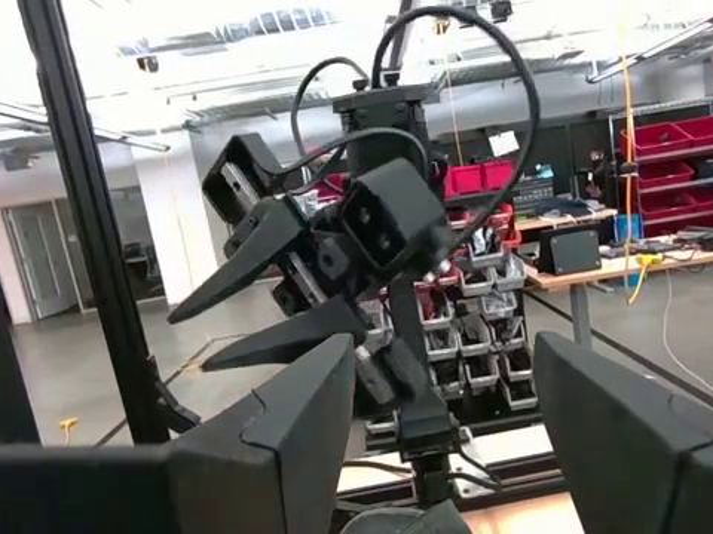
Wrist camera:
Input: Point (17,398) nearer to the lens than point (37,387)?
Output: yes
Input: Estimate the depth separation of point (462,183) relative to point (336,318).
Output: 7.0 feet
Input: I need the actual distance from point (493,123) to point (593,165), not the on-screen one.
Output: 4.1 feet
Input: What's the z-distance of point (593,165) from the camera?
Output: 17.1 feet
